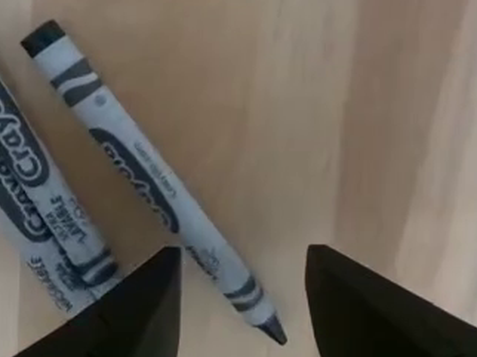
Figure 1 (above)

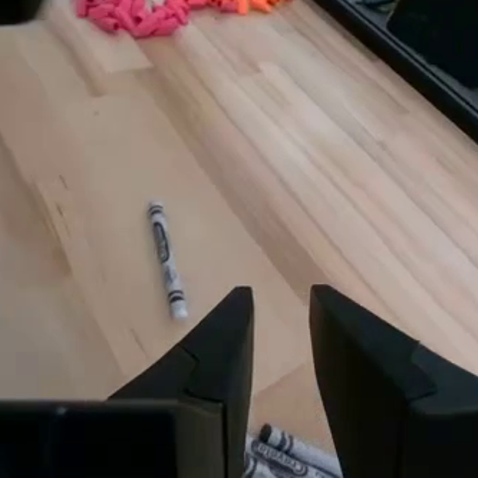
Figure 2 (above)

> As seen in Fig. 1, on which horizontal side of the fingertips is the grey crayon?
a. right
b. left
b.
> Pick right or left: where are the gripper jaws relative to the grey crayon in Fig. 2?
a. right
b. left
a.
